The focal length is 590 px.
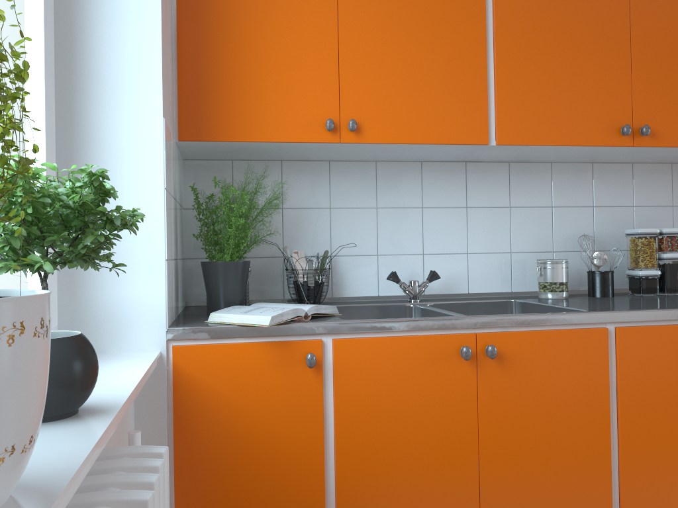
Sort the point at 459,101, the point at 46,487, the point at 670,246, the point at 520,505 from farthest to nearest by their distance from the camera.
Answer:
the point at 670,246, the point at 459,101, the point at 520,505, the point at 46,487

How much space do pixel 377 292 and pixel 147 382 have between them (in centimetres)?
105

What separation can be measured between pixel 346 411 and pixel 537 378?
1.86 feet

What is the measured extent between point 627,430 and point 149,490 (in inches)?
57.5

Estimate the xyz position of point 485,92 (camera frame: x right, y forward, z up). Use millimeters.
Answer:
(562, 2007, 529)

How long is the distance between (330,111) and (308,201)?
0.44 m

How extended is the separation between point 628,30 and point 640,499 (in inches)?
61.8

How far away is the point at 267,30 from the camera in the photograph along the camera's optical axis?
1.89 metres

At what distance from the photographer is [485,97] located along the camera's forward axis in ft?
6.58

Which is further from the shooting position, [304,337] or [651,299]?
[651,299]

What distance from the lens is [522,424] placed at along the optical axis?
1678 millimetres

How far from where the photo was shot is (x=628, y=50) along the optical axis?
210cm

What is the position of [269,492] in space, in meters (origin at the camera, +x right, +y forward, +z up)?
(-0.14, 1.56, -0.65)

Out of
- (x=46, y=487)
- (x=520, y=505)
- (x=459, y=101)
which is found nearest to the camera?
(x=46, y=487)

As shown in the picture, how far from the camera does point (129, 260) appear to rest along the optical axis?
4.96 feet

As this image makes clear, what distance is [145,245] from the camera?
152 centimetres

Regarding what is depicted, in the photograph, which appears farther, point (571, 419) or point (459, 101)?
point (459, 101)

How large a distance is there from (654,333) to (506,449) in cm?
57

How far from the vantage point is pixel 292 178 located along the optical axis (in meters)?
2.26

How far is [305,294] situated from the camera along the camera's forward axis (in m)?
2.13

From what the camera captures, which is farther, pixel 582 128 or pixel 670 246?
pixel 670 246

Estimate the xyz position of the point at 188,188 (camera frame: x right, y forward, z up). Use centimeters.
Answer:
(-50, 220, 22)

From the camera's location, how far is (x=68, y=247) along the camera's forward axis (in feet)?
2.97
